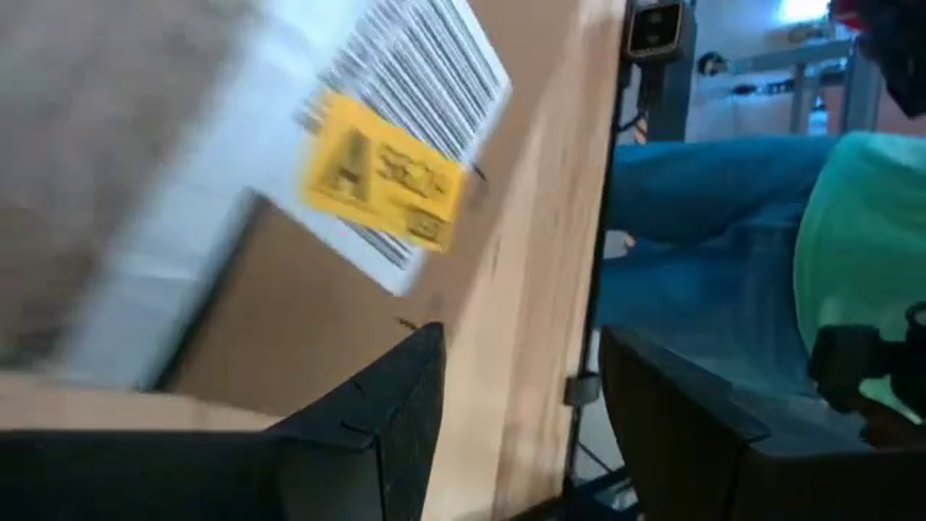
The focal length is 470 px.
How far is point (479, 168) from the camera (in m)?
0.32
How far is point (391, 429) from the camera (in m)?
0.06
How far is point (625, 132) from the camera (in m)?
0.44
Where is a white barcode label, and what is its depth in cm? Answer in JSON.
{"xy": [415, 65], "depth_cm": 26.8}
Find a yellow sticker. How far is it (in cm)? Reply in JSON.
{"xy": [381, 180], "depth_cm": 25.8}
